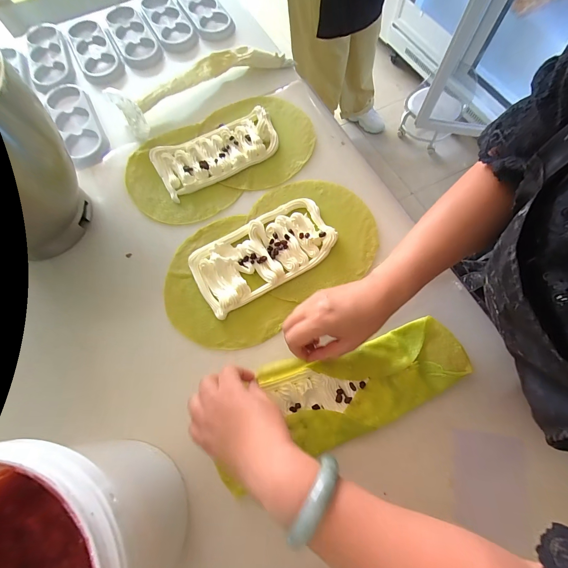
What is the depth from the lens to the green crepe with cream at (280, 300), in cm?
43.7
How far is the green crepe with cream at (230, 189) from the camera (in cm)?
50.3
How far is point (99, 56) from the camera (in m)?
0.585
